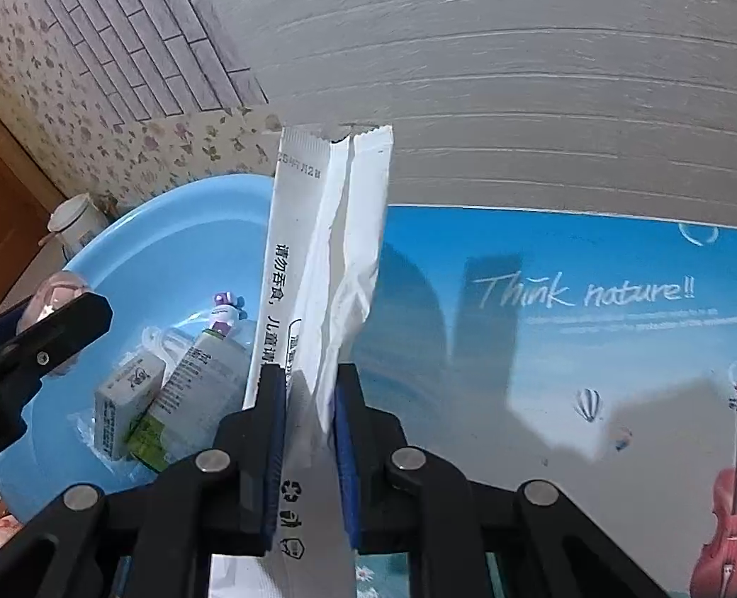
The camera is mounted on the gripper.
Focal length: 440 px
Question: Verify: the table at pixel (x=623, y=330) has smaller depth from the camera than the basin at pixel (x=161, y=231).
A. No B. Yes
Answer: B.

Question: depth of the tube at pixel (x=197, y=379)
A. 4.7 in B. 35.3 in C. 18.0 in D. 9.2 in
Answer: D.

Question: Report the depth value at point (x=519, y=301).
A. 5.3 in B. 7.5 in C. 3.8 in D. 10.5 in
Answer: D.

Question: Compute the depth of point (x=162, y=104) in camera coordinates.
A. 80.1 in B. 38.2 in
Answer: B.

